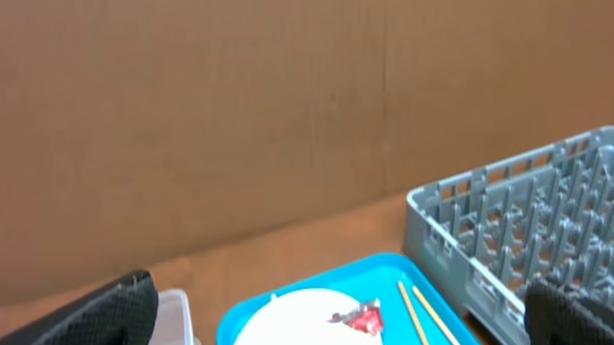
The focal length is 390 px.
Up or down in image to aim the gripper at the packet located at (359, 319)	Down.
the packet located at (359, 319) z-depth	49 centimeters.
the packet located at (359, 319) lateral offset from jaws	2 centimeters to the right.
